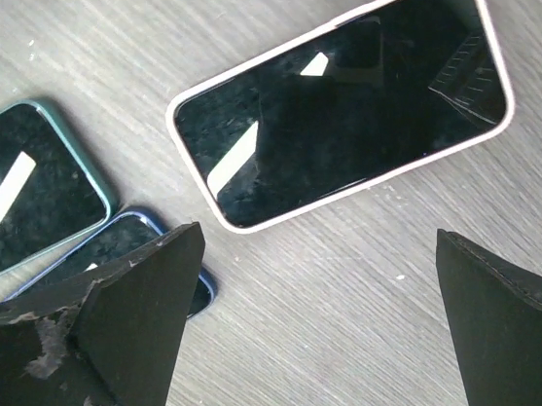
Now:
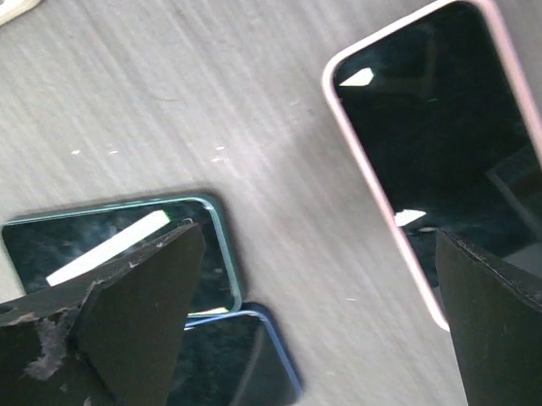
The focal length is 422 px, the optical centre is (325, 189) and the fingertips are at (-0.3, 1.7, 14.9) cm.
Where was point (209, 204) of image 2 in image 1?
[38, 105]
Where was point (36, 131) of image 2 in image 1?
out of view
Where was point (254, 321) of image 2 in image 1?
[135, 224]
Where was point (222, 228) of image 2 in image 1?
[62, 129]
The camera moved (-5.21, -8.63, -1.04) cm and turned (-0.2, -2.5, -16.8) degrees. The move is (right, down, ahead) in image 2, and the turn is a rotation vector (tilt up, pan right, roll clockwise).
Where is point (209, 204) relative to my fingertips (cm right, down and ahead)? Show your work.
Same point in image 1: (38, 105)
Lens distortion: small
Without the rotation = (38, 105) rotated by (0.2, 2.5, 16.8) degrees = (99, 31)
Parallax in y = 31 - 204 = -173 px
Pixels from centre = 31 - 189 = -158 px
Depth = (focal length · move down - pixels from centre · move ahead) / parallax = (422 · (-8.63) - (-158) · (-1.04)) / (-173) = (-3641.86 - 164.32) / (-173) = -3806.18 / (-173) = 22.0 cm
Right of the camera = (x - centre x) · depth / focal length = (209 - 325) · 22.0 / 422 = -6.0 cm
Down from the camera = (y - centre y) · depth / focal length = (204 - 189) · 22.0 / 422 = 0.8 cm
From the fingertips = (right, down, depth) - fingertips = (-6.0, 0.8, 22.0) - (-0.3, 1.7, 14.9) = (-5.7, -0.9, 7.1) cm
Between the fingers? no
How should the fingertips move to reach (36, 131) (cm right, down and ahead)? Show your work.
Same point in image 1: out of view, so can't triangulate
Estimated depth ≈ 23.1 cm
Right of the camera ≈ -16.0 cm
Down from the camera ≈ -3.2 cm
From the fingertips = (right, down, depth) - fingertips = (-16.0, -3.2, 23.1) - (-0.3, 1.7, 14.9) = (-15.7, -4.9, 8.2) cm
Between the fingers? no
